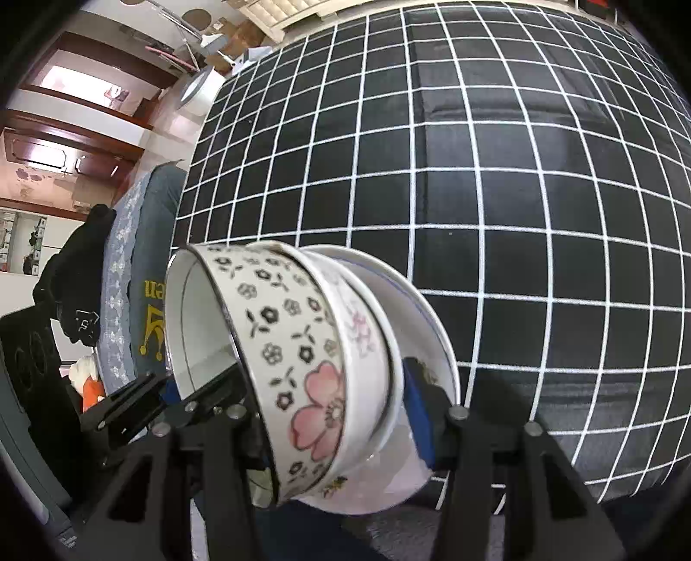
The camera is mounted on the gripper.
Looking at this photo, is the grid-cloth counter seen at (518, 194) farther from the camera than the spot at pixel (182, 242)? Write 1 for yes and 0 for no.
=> 0
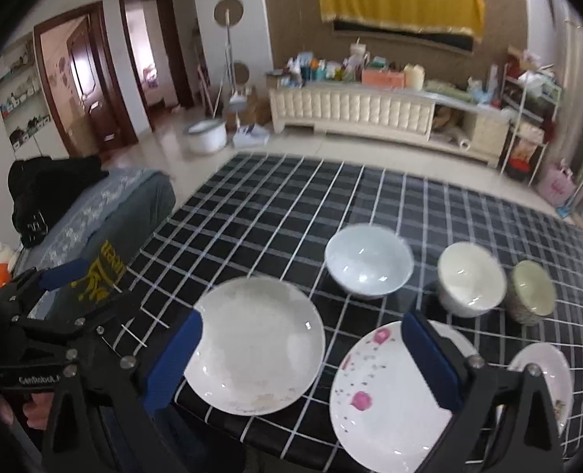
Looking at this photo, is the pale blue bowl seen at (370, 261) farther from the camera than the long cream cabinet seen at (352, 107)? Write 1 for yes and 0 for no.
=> 0
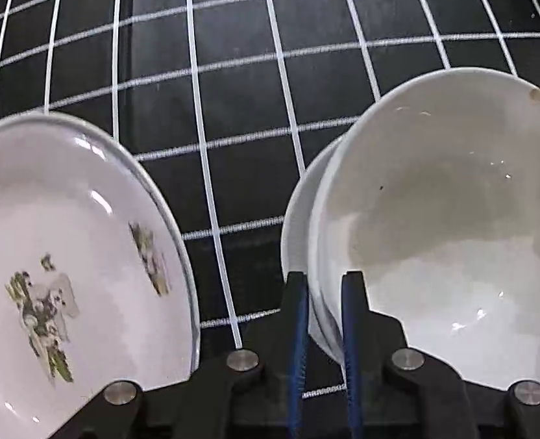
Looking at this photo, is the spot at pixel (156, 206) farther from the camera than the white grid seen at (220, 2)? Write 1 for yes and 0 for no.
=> 0
